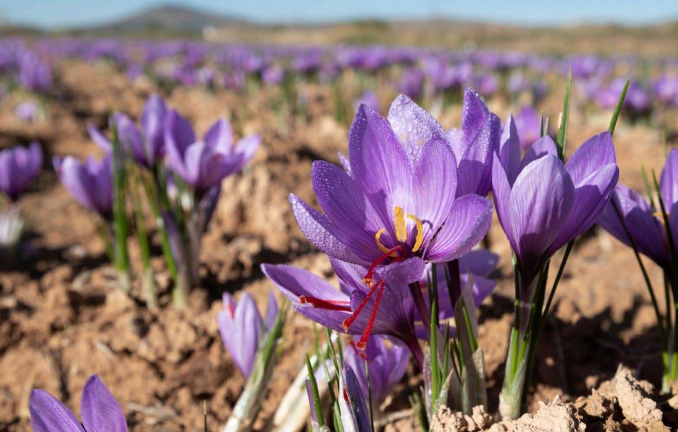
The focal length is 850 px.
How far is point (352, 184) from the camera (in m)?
0.24
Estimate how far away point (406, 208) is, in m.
0.25
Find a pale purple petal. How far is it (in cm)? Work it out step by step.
Pixel: (461, 229)
Endpoints: (434, 261), (486, 200)
Span in pixels = sqrt((486 - 434)^2 + (261 - 200)^2) = 80 px
Actual span ≈ 2.1 cm
Distance = focal length * actual span / span in pixels = 850 * 2.1 / 80 = 22.3 cm
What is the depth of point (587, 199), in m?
0.23
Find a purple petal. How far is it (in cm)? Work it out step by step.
Pixel: (538, 209)
Endpoints: (526, 282), (551, 155)
Span in pixels = sqrt((551 - 526)^2 + (282 - 155)^2) = 129 px
Actual span ≈ 3.4 cm
Distance = focal length * actual span / span in pixels = 850 * 3.4 / 129 = 22.4 cm
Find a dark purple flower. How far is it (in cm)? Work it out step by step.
Pixel: (392, 195)
Endpoints: (289, 199), (486, 200)
Span in pixels = sqrt((486 - 289)^2 + (200 - 199)^2) = 197 px
Actual span ≈ 5.5 cm
Distance = focal length * actual span / span in pixels = 850 * 5.5 / 197 = 23.7 cm
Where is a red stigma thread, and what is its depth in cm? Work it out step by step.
Pixel: (371, 319)
Endpoints: (360, 350), (384, 282)
Span in pixels = sqrt((384 - 360)^2 + (350 - 282)^2) = 72 px
Actual span ≈ 1.9 cm
Distance = focal length * actual span / span in pixels = 850 * 1.9 / 72 = 22.4 cm
